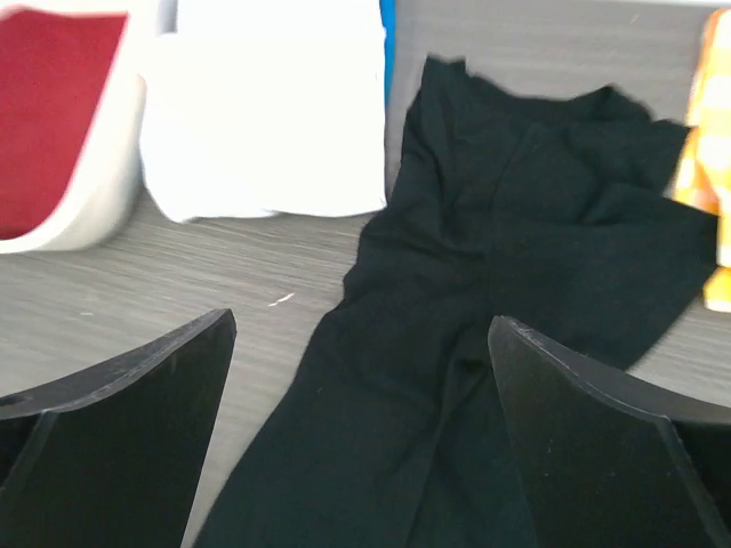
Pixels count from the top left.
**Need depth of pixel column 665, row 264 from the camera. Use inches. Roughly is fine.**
12 in

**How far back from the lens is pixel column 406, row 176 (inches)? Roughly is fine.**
14 in

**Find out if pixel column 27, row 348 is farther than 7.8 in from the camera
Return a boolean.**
true

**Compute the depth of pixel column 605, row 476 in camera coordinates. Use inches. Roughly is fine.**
3 in

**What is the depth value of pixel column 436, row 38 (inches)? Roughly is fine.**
16 in

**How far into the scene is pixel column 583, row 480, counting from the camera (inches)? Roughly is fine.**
3 in

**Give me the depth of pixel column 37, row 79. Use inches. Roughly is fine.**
17 in

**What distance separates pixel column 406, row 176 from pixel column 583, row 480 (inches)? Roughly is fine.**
12 in

